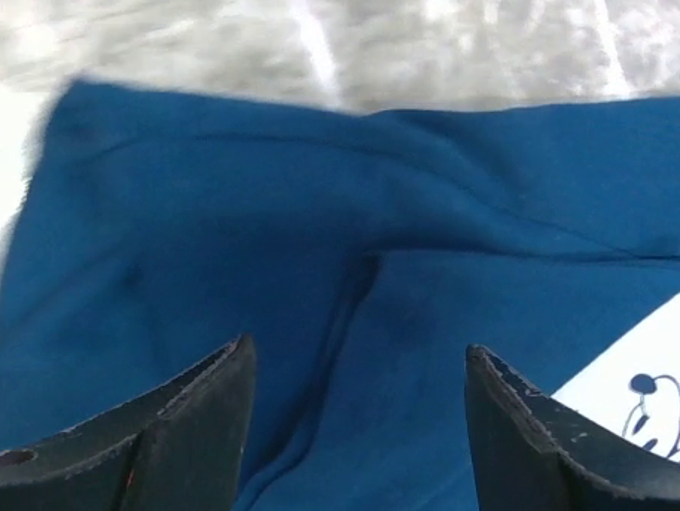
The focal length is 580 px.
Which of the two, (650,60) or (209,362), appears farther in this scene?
(650,60)

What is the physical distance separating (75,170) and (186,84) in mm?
41

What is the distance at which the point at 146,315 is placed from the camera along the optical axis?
17.1 centimetres

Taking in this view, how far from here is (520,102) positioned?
206 millimetres

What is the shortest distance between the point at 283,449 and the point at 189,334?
0.159ft

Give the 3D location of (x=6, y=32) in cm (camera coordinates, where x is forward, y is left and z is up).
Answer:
(16.3, 8.8, 5.9)

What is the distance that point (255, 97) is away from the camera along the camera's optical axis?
0.18 m

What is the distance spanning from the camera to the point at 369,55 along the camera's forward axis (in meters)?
0.19

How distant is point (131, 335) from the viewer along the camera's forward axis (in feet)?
0.56

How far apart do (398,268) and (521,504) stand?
10.9 cm

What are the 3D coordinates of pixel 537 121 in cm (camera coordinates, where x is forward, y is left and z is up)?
(19.9, -6.9, 4.6)

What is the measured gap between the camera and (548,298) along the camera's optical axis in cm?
20.5

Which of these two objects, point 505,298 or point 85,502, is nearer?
point 85,502

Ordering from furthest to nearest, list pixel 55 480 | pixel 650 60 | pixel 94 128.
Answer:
1. pixel 650 60
2. pixel 94 128
3. pixel 55 480

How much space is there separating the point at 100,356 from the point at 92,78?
0.256ft

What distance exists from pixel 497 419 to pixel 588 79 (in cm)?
15.8

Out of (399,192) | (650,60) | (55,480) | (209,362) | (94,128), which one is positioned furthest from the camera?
(650,60)

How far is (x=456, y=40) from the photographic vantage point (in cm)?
19.7

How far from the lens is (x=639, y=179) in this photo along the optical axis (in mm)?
214

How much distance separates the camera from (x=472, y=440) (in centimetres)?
13.5

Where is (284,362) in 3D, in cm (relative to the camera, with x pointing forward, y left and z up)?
(18.5, 1.7, -3.4)

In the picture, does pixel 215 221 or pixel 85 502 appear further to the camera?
pixel 215 221

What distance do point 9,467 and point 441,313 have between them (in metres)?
0.14
